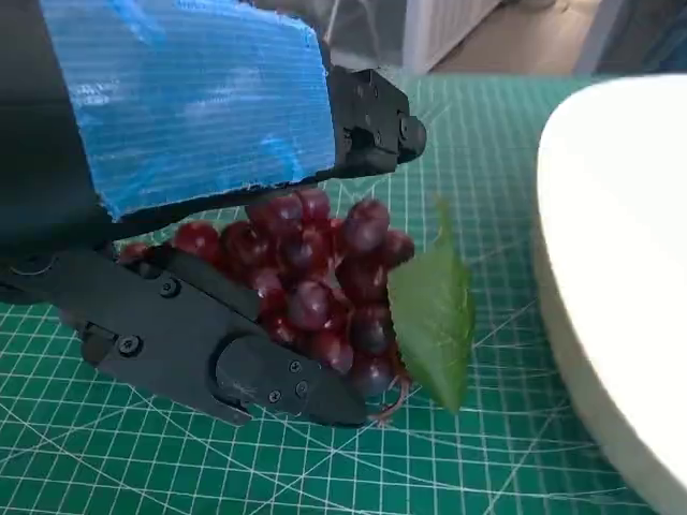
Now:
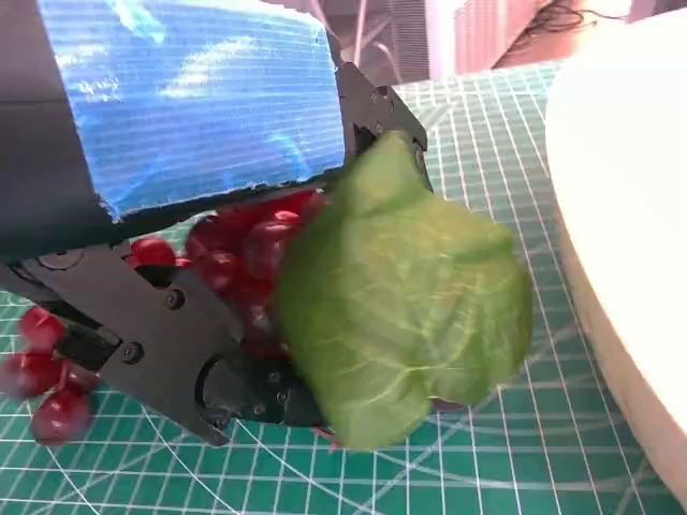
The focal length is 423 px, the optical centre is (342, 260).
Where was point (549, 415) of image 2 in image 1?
[509, 367]
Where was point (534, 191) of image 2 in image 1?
[511, 195]
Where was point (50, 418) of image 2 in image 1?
hidden
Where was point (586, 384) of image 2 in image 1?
[536, 348]
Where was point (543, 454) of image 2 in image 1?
[504, 392]
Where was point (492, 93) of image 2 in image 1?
[483, 97]
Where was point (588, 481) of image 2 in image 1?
[531, 410]
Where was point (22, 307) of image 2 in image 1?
hidden
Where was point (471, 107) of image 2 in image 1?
[465, 108]
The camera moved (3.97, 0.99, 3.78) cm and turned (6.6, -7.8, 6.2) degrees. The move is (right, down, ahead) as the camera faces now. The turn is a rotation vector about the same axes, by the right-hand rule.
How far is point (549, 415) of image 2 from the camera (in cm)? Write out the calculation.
In image 1: (509, 367)
Lens distortion: small
With the camera's turn undone = (509, 367) rotated by (-6.6, 7.8, -6.2) degrees = (602, 406)
Shift in x = 602 - 549 = 53 px
Pixels from centre = 602 - 342 = 260 px
Depth = (focal length * move right - pixels from centre * move ahead) / shift = (423 * 3.97 - 260 * 3.78) / 53 = (1679.31 - 982.8) / 53 = 696.51 / 53 = 13.1 cm
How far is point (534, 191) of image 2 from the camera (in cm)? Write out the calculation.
In image 1: (511, 195)
Lens distortion: small
With the camera's turn undone = (511, 195) rotated by (-6.6, 7.8, -6.2) degrees = (573, 220)
Shift in x = 573 - 534 = 39 px
Pixels from centre = 573 - 342 = 231 px
Depth = (focal length * move right - pixels from centre * move ahead) / shift = (423 * 3.97 - 231 * 3.78) / 39 = (1679.31 - 873.18) / 39 = 806.13 / 39 = 20.7 cm
